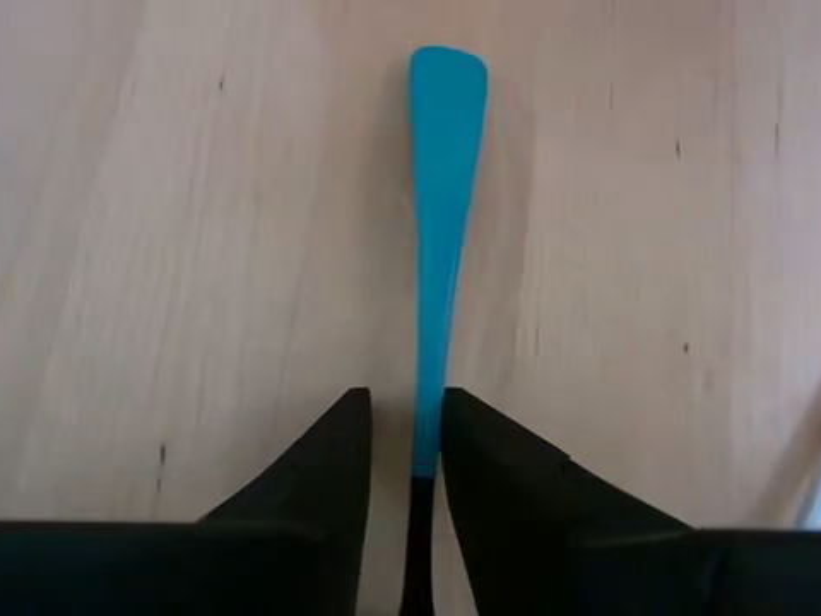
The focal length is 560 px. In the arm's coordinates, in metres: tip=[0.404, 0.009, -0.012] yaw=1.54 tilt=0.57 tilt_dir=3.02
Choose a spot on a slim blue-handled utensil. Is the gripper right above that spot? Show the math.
Slim blue-handled utensil: pixel (445, 69)
Spot straight below the gripper: (401, 410)
Gap right in the picture ≈ 0.009 m
Gap up in the picture ≈ 0.067 m
Picture right, in the arm's axes = (cos(yaw), sin(yaw)) = (cos(1.54), sin(1.54)) = (0.031, 1.000)
Picture up, in the arm's axes = (-sin(yaw), cos(yaw)) = (-1.000, 0.031)
Move = gap right · picture right + gap up · picture up = 0.009 · (0.031, 1.000) + 0.067 · (-1.000, 0.031) = (-0.067, 0.011) m
New position = tip + move = (0.404, 0.009) + (-0.067, 0.011) = (0.337, 0.020) m
Distance to move = √((-0.067)² + 0.011²) = 0.068 m
Lined up (within 0.02 m)? 0.068 ≥ 0.02, so no
